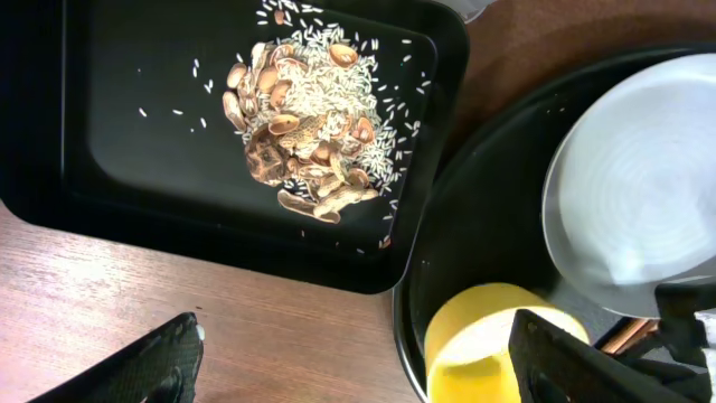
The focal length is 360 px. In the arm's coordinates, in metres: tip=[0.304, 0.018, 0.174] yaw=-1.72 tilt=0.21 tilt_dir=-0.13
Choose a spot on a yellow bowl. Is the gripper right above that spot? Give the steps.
Yellow bowl: pixel (468, 363)
Spot straight below the gripper: (358, 190)
Gap right in the image ≈ 0.089 m
Gap up in the image ≈ -0.140 m
Image right, in the arm's axes = (cos(yaw), sin(yaw)) = (cos(-1.72), sin(-1.72)) = (-0.149, -0.989)
Image up, in the arm's axes = (-sin(yaw), cos(yaw)) = (0.989, -0.149)
Move = gap right * image right + gap up * image up = 0.089 * (-0.149, -0.989) + (-0.140) * (0.989, -0.149) = (-0.152, -0.067) m
Target = tip + move = (0.304, 0.018) + (-0.152, -0.067) = (0.152, -0.049) m
Length of the move = sqrt((-0.152)^2 + (-0.067)^2) = 0.166 m
Lined up (within 0.02 m)? 0.166 >= 0.02, so no
